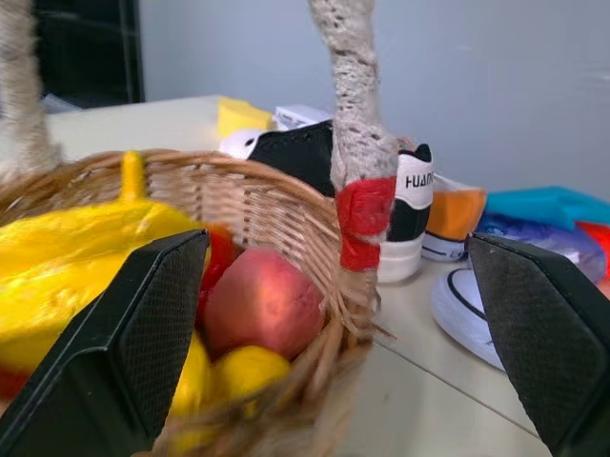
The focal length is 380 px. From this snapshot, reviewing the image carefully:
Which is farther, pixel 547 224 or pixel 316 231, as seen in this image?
pixel 547 224

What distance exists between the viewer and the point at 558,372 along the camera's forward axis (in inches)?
2.59

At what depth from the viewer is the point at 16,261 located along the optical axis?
14.1cm

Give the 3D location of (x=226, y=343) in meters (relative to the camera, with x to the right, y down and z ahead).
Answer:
(-0.038, 0.060, 0.195)

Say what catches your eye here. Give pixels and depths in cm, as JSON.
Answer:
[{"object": "pink peach", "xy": [262, 301], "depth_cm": 19.6}, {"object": "black shoe", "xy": [406, 205], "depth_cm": 31.1}]

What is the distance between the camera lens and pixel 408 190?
0.307 metres

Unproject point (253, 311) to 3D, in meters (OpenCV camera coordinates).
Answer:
(-0.024, 0.044, 0.194)

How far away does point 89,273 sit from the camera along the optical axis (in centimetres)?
14.4

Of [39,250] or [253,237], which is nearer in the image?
[39,250]

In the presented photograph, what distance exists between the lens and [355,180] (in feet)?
0.377

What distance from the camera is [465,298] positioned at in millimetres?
250

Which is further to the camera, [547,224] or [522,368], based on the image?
[547,224]

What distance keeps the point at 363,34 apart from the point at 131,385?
0.338 ft

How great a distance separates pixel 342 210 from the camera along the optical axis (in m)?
0.121

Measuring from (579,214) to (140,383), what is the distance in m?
0.400

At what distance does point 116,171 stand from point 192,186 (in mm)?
47

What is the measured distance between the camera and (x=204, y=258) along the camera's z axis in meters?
0.101

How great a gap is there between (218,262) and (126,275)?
18.0 centimetres
